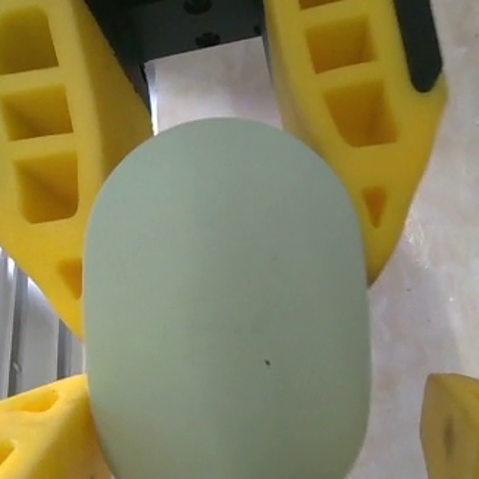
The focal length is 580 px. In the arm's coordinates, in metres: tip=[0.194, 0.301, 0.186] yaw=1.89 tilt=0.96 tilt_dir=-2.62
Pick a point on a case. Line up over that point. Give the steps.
Case: pixel (225, 321)
Spot straight below the gripper: (270, 405)
Error right in the image: about 0.000 m
Error up in the image: about 0.007 m
Image right, in the arm's axes = (cos(yaw), sin(yaw)) = (cos(1.89), sin(1.89)) = (-0.314, 0.949)
Image up, in the arm's axes = (-sin(yaw), cos(yaw)) = (-0.949, -0.314)
Move = error right * image right + error up * image up = 0.000 * (-0.314, 0.949) + 0.007 * (-0.949, -0.314) = (-0.007, -0.002) m
New position = tip + move = (0.194, 0.301) + (-0.007, -0.002) = (0.187, 0.299) m
Length of the move = sqrt((-0.007)^2 + (-0.002)^2) = 0.007 m
Already lined up (within 0.02 m)? 0.007 < 0.02, so yes
